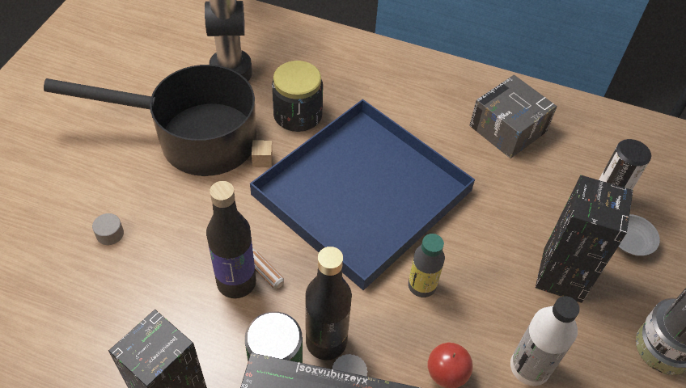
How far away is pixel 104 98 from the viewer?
1175mm

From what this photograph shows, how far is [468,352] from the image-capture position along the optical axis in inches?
41.22

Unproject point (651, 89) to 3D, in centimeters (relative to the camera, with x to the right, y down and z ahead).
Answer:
(109.9, -37.3, 258.4)

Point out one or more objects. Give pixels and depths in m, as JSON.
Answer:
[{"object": "bowl", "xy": [640, 237], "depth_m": 1.172}, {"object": "tray", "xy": [362, 191], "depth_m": 1.207}]

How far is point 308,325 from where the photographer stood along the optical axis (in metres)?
0.973

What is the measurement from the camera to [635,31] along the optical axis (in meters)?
2.764

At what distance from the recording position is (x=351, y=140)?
1.271 metres

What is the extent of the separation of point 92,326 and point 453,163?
0.637 m

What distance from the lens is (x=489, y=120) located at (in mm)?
1253

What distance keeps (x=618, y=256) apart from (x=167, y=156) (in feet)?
2.473

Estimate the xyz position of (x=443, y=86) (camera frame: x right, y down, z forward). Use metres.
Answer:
(0.189, -0.203, 1.363)

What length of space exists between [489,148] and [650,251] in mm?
316

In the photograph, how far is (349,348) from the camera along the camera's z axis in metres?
1.043

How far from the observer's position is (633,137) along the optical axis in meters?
1.306

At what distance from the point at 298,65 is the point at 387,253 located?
36.2 centimetres

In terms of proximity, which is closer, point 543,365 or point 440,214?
point 543,365

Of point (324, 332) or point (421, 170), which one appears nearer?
point (324, 332)

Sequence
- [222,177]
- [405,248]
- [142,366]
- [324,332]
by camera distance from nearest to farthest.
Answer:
[142,366], [324,332], [405,248], [222,177]
